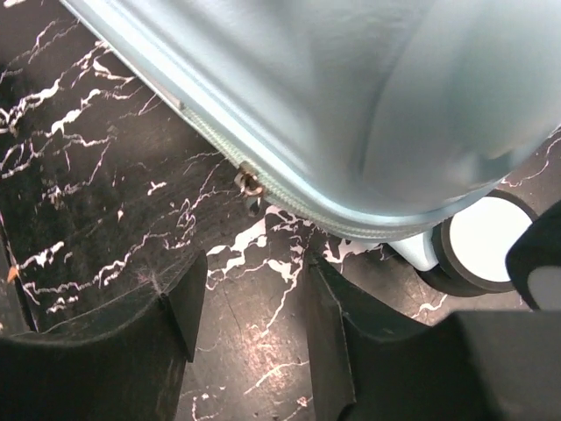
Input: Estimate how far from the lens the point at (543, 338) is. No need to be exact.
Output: 3 centimetres
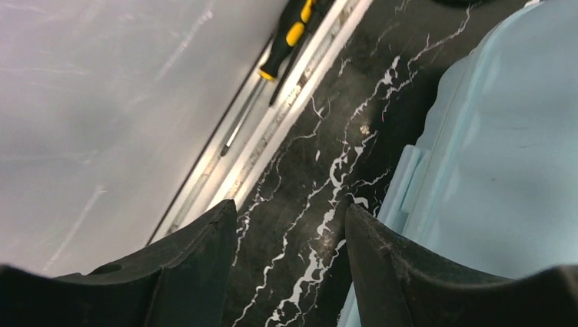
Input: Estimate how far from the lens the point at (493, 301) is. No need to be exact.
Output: 4 centimetres
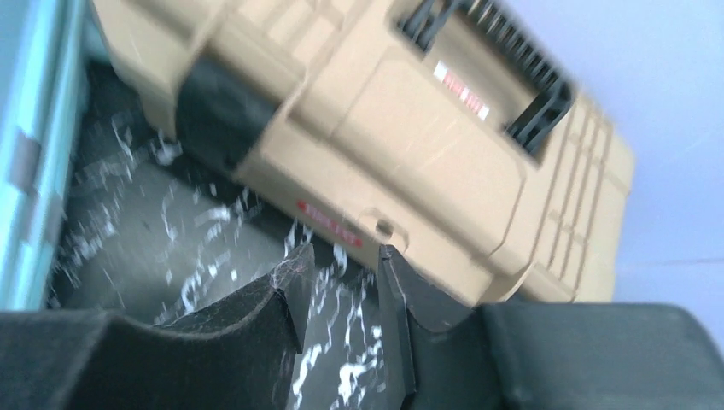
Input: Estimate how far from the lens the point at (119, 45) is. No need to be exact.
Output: 20 centimetres
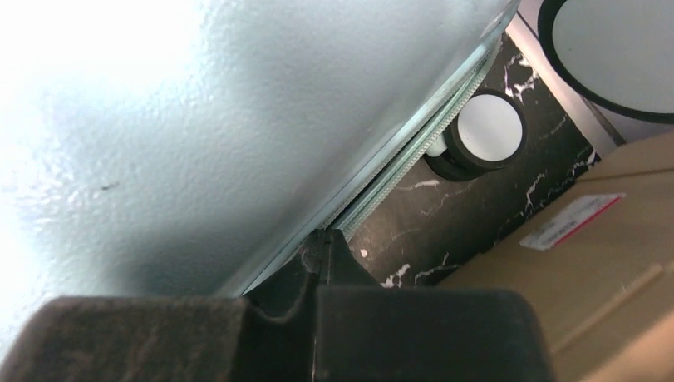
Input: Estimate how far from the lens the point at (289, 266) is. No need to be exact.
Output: 10 centimetres
